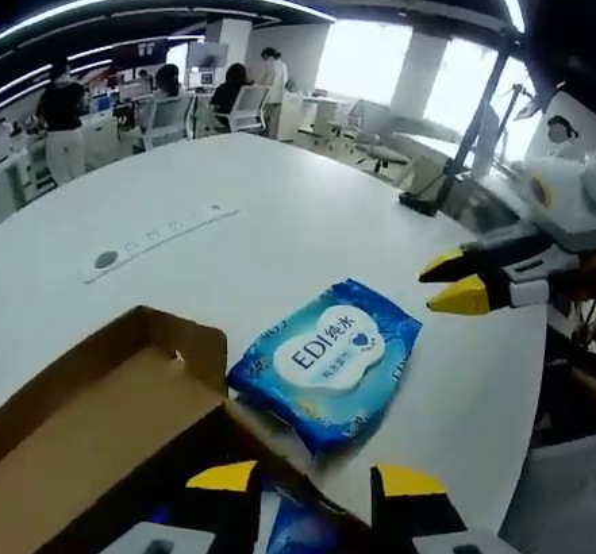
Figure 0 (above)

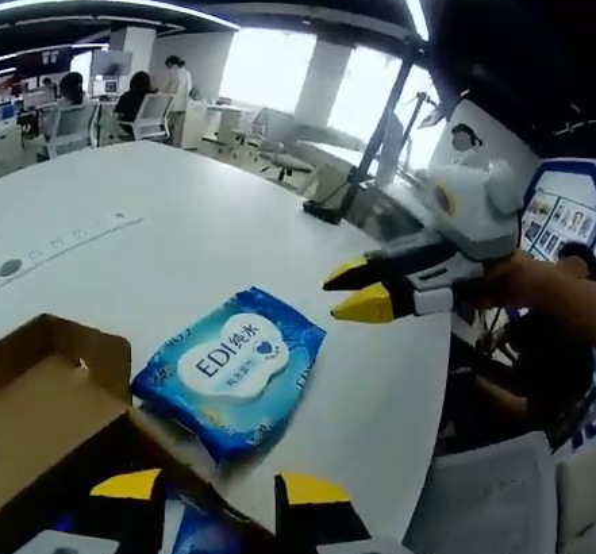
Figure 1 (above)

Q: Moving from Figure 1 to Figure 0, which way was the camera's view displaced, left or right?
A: Left
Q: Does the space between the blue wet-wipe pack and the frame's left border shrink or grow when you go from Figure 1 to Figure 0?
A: Grow
